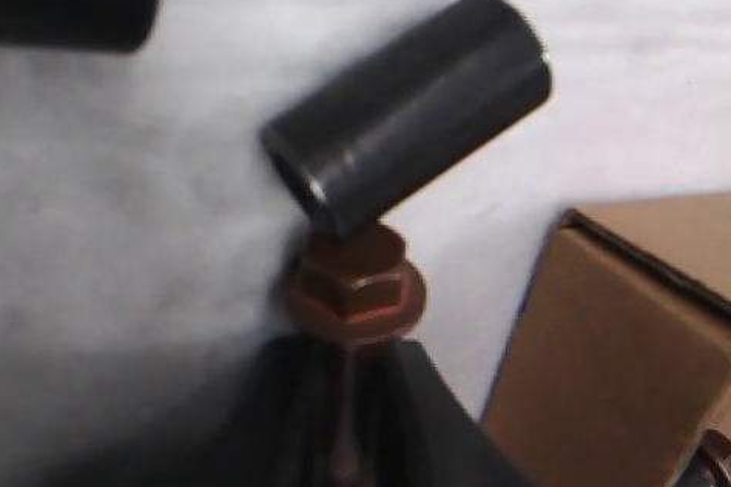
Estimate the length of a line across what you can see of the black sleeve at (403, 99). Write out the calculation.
Real size ≈ 1.7 cm
Opposite edges: (371, 52), (450, 167)
Size in pixels = √((450 - 371)² + (167 - 52)²) = 140 px
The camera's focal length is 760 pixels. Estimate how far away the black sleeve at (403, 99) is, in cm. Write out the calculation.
Distance = focal length · real size / size in pixels = 760 · 1.7 / 140 = 9.2 cm
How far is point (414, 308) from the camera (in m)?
0.103
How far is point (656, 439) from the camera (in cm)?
11.6
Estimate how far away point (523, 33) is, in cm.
9.0
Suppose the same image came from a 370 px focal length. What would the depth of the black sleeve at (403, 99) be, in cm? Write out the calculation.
Distance = focal length · real size / size in pixels = 370 · 1.7 / 140 = 4.5 cm
